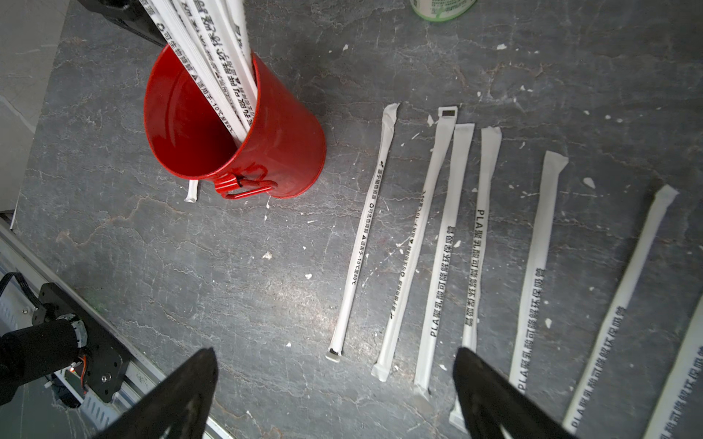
**Question:** If the gripper moves 300 millimetres in the direction it points, is it still short of the red can, or not? (yes/no)
**Answer:** no

**Question:** Where's the red can relative to the claw, left or right?
**Answer:** left

**Question:** Teleop question: on the wrist feed, do I drive up or down to aim at the red can?
**Answer:** up

